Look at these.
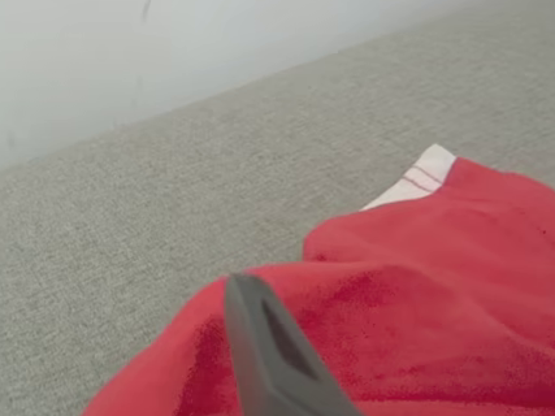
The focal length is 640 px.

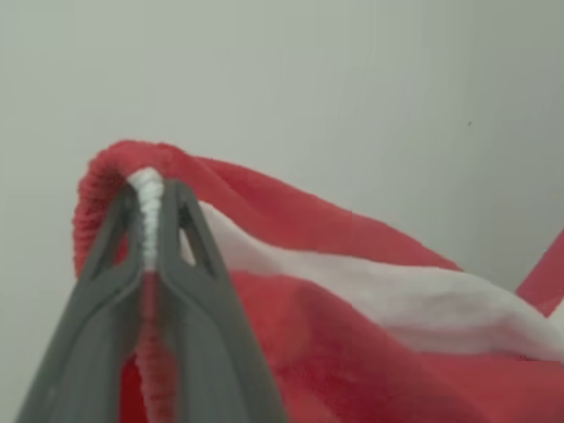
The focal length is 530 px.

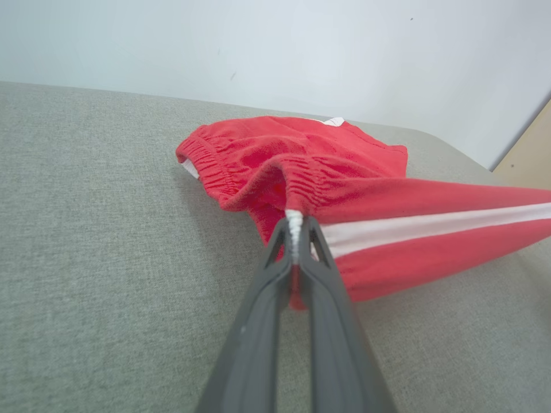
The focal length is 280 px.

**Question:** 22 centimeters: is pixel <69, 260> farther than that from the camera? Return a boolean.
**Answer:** false

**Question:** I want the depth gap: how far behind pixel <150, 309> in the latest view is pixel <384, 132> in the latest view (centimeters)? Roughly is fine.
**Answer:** Around 38 centimeters deeper.

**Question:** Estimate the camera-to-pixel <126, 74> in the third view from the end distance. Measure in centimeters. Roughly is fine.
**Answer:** The depth is 48 centimeters.

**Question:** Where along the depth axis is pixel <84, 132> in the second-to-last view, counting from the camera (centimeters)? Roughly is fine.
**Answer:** Close to 34 centimeters.

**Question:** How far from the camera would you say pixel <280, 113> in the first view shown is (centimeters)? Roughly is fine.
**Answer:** 34 centimeters or so.

